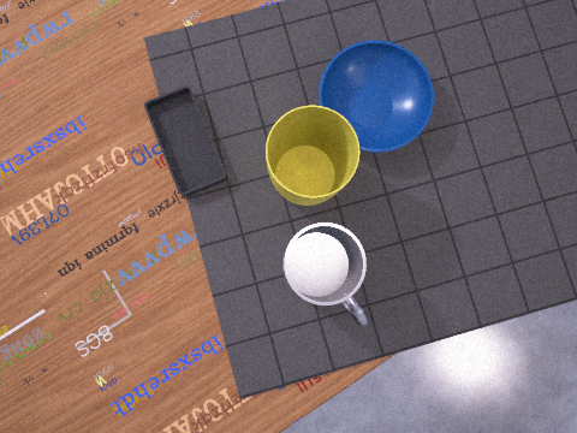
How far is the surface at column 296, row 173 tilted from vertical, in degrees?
90 deg
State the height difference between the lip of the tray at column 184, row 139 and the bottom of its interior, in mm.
14 mm
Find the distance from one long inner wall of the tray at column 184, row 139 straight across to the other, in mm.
51 mm
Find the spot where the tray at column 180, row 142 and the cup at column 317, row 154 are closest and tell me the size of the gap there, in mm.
50 mm
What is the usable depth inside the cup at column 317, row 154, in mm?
109 mm
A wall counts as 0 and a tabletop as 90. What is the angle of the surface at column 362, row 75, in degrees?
62 deg
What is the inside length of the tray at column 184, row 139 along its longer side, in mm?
109 mm
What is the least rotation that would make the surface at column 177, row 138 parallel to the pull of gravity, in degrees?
90 deg
